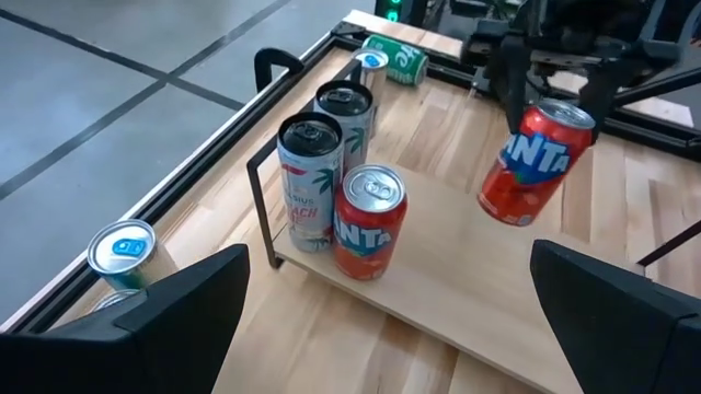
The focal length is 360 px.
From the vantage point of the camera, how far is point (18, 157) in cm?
165.2

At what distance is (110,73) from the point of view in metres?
2.10

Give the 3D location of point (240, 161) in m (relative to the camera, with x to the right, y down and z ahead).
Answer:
(-0.173, -0.059, 0.546)

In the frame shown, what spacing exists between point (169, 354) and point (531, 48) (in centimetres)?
37.9

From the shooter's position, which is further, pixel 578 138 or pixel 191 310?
pixel 578 138

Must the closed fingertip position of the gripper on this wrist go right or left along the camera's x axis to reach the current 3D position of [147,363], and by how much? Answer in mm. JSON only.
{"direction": "left", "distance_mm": 46}

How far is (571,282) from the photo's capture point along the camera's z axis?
86mm

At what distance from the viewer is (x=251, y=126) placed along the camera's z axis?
59.4 cm

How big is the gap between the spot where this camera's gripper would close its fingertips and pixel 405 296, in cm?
29.3

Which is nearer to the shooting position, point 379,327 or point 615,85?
point 615,85

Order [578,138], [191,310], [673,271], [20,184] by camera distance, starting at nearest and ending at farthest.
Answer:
[191,310]
[578,138]
[673,271]
[20,184]

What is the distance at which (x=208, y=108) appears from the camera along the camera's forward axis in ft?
6.43

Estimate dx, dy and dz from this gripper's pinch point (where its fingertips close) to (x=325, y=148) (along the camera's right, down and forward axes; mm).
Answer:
(-32, -62, 185)

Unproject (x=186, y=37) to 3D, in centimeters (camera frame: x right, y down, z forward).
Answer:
(-113.8, -111.3, 241.2)

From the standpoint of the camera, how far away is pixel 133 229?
308 millimetres

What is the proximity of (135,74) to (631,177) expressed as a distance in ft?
8.02

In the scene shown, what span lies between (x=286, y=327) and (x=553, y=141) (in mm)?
328

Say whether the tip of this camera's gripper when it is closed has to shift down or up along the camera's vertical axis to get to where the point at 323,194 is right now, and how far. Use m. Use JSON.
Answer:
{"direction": "up", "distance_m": 0.024}

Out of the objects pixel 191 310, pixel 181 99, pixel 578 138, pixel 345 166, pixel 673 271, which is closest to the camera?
pixel 191 310

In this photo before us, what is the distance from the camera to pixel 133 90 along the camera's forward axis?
2020mm

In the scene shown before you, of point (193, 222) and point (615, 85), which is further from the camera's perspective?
point (193, 222)

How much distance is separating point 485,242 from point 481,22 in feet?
0.81

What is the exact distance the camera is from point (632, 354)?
0.229 feet

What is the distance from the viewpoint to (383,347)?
0.39 m

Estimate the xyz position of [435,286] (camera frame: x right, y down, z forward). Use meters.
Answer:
(0.092, 0.096, 0.396)

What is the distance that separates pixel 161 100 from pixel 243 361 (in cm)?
201.6

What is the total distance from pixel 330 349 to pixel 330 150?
22.3 cm
